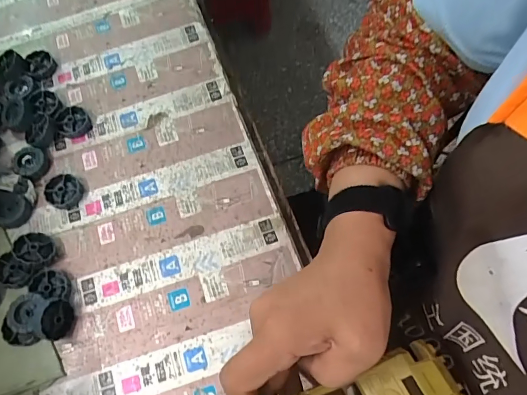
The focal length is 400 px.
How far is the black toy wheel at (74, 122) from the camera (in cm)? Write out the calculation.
Edges: (55, 122), (92, 122)
Actual span ≈ 4.3 cm
Span in pixels = 92 - 55 = 37 px
Depth = focal length × actual span / span in pixels = 400 × 4.3 / 37 = 46.5 cm
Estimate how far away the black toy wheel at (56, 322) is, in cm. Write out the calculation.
Edges: (58, 299), (58, 340)
Actual span ≈ 3.8 cm
Span in pixels = 340 - 299 = 41 px
Depth = focal length × actual span / span in pixels = 400 × 3.8 / 41 = 37.1 cm
